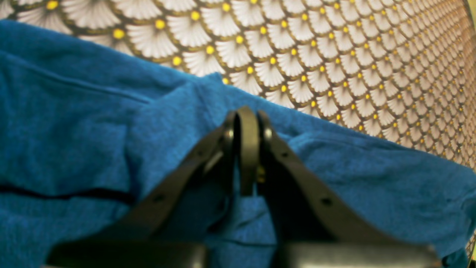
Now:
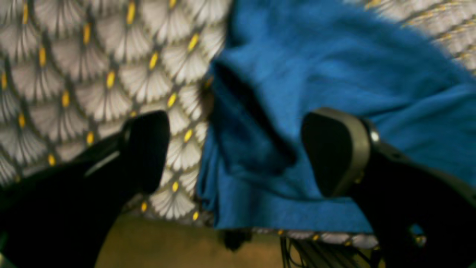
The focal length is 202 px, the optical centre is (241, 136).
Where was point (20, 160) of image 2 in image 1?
out of view
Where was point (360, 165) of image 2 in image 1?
on the gripper
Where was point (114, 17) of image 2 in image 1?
out of view
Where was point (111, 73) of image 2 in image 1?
out of view
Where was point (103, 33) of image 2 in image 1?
out of view
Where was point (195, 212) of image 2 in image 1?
out of view
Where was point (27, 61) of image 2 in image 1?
out of view
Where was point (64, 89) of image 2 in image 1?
out of view
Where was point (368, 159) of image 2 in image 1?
on the gripper
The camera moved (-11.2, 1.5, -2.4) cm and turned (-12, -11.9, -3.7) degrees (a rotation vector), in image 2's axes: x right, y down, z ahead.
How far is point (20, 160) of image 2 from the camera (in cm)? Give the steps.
In image 1: out of view, so can't triangulate
Estimated depth ≈ 12.5 cm
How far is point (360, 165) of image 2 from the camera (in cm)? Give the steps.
In image 1: it moves with the camera, so can't triangulate
Estimated depth ≈ 6.9 cm
